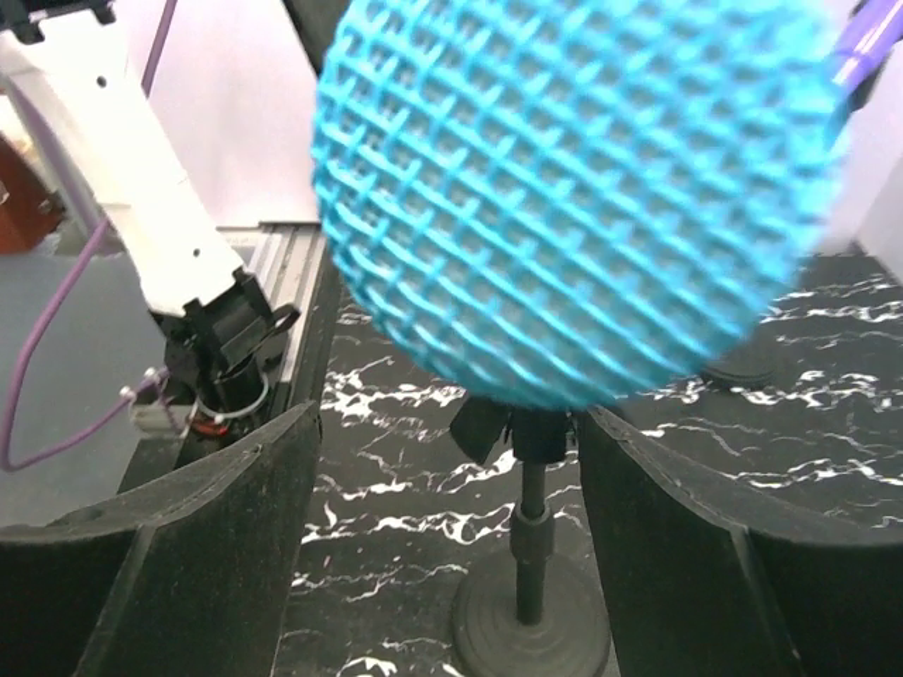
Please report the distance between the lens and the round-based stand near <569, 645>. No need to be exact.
About 15 inches.
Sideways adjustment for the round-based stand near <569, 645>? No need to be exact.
Should be 3 inches to the right.
